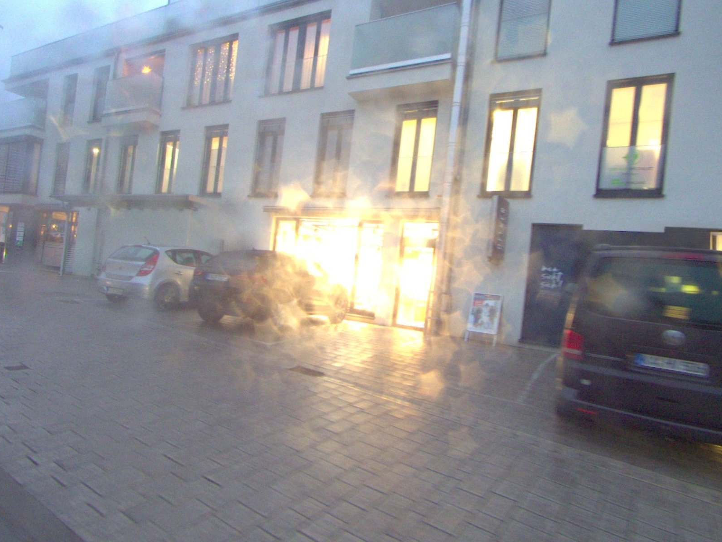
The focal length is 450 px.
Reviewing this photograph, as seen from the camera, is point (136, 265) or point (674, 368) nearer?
point (674, 368)

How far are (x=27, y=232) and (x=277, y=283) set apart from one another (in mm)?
20003

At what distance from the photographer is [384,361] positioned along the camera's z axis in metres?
6.99

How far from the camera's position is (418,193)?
1197cm

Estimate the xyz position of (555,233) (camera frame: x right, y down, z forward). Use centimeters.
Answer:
(440, -81, 1028)

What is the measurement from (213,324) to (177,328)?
68cm

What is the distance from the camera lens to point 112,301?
959 centimetres

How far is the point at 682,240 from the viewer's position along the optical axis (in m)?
9.11

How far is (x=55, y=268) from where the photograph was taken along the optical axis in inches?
804

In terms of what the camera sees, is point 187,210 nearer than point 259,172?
No

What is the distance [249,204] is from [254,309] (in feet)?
23.9

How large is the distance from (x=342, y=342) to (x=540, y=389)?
3.49m

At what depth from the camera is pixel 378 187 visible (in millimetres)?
12349

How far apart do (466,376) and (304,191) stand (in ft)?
28.1

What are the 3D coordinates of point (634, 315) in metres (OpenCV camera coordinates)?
(2.58, 0.41, 4.29)

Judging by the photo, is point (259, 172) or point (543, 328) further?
point (259, 172)

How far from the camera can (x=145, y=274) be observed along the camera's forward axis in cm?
951

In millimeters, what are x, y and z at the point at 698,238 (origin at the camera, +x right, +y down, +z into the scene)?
(7033, -654, 9566)

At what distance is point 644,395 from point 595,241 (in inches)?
248

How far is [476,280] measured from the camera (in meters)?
10.9

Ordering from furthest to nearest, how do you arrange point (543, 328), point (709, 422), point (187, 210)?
point (187, 210), point (543, 328), point (709, 422)

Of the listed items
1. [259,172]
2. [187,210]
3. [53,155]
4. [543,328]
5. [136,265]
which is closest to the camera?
[136,265]

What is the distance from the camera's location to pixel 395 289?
11.9 metres
